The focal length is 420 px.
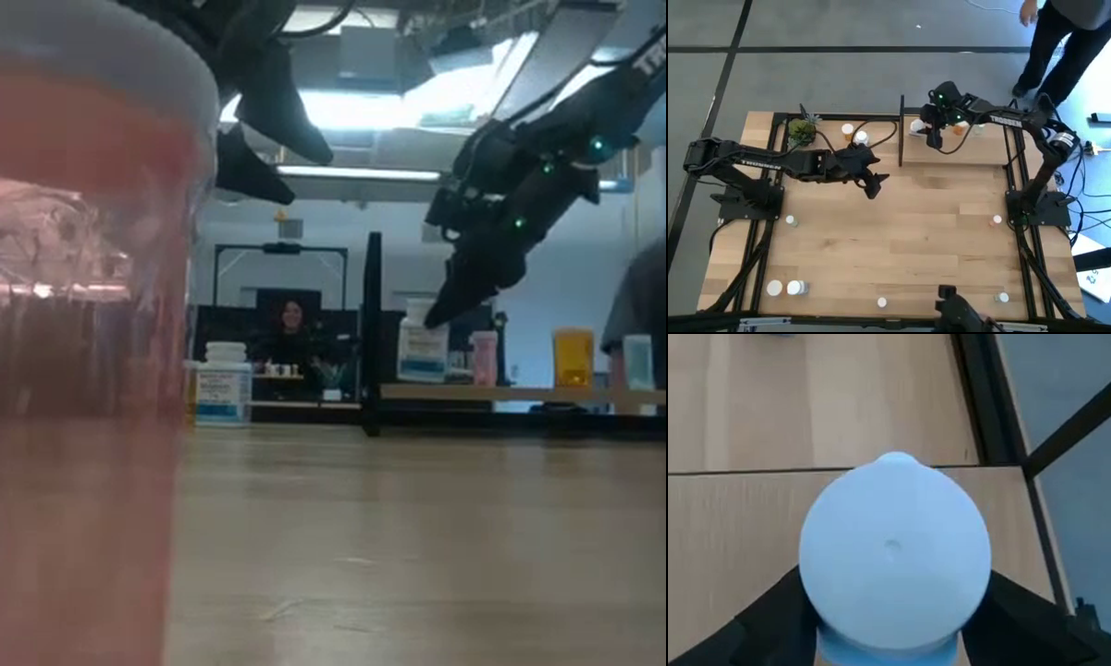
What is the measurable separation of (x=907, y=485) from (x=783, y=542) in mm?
97

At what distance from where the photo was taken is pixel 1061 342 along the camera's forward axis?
4.849 feet

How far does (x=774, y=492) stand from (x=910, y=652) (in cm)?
11.2

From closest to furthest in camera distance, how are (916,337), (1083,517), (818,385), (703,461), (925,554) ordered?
(925,554) < (703,461) < (818,385) < (916,337) < (1083,517)

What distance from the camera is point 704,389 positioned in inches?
9.38

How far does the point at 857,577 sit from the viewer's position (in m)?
0.081

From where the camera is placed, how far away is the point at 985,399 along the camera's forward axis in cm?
25.6

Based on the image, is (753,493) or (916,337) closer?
(753,493)

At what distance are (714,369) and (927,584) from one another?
0.721ft

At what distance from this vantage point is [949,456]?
254mm

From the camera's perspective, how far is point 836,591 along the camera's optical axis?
0.264 feet

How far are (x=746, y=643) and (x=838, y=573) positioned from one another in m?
0.024

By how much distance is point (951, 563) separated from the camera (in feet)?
0.274

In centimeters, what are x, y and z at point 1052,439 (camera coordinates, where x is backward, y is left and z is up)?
(-18.6, -6.9, 2.6)

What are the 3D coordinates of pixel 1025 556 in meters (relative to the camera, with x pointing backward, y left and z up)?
(-0.189, -0.059, -0.025)

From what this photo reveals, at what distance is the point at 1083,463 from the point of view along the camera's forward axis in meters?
1.310

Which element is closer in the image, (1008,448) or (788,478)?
(788,478)

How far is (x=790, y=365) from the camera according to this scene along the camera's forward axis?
257 millimetres

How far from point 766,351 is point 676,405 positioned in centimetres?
6.5

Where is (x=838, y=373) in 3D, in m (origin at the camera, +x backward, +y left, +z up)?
(-0.261, 0.033, 0.079)

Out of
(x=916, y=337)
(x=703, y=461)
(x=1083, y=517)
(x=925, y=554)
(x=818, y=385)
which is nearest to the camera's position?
(x=925, y=554)

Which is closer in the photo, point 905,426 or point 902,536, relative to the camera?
point 902,536

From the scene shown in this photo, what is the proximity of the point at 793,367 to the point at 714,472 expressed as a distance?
0.359 ft
